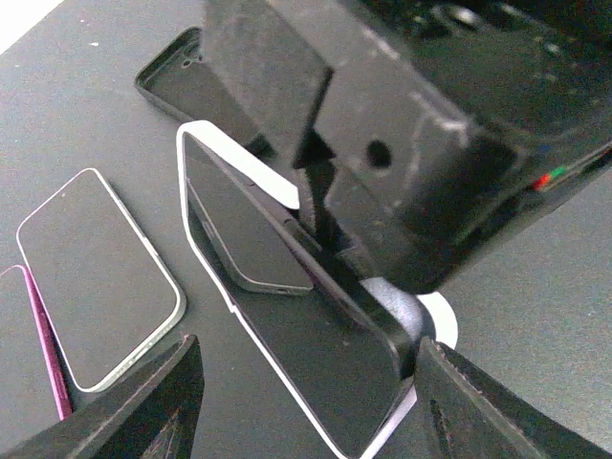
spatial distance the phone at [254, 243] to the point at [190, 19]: 12 inches.
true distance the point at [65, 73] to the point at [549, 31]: 17 inches.
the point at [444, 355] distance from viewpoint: 3 inches.
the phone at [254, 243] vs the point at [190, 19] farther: The point at [190, 19].
